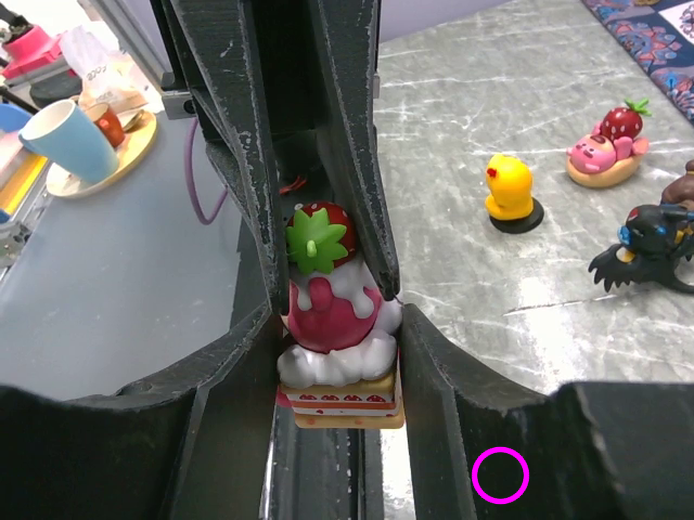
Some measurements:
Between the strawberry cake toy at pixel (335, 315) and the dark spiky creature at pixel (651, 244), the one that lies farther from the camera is the dark spiky creature.
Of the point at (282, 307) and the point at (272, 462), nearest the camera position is the point at (282, 307).
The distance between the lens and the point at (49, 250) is 61.0 centimeters.
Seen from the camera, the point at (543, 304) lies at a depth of 33.3 centimeters.
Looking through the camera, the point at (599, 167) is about 36.3 centimeters away.
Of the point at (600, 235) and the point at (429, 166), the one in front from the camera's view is the point at (600, 235).
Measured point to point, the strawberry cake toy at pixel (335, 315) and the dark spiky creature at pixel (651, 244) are 26.7 centimeters apart.
